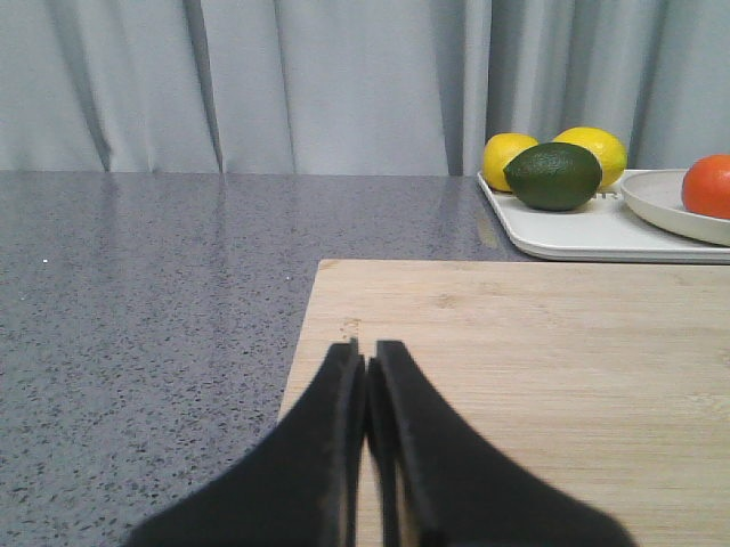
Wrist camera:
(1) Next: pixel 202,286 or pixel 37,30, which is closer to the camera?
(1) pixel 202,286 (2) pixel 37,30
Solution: 1
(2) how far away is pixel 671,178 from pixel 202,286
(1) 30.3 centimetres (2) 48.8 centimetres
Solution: 2
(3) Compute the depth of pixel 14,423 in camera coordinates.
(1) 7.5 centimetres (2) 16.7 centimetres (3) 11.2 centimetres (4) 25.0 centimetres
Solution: 4
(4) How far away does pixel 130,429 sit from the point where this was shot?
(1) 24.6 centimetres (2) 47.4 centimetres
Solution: 1
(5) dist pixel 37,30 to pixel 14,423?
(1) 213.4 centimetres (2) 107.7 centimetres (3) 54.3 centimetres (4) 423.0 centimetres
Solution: 3
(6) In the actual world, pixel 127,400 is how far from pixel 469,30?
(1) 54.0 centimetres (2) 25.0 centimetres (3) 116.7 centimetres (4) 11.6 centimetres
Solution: 1
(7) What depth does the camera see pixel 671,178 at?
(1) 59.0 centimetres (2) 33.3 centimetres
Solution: 1
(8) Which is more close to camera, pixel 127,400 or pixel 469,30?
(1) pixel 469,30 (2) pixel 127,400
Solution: 2
